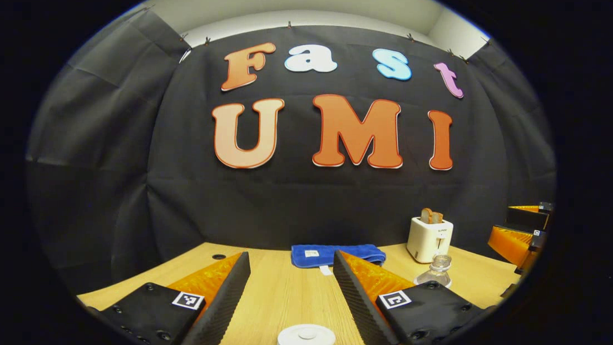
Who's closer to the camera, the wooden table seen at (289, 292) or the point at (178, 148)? the wooden table seen at (289, 292)
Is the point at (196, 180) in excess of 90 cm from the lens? nope
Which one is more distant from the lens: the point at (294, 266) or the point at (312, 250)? the point at (312, 250)
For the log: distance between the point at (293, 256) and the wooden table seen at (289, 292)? 22.6 cm
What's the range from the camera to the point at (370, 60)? 67.7 cm
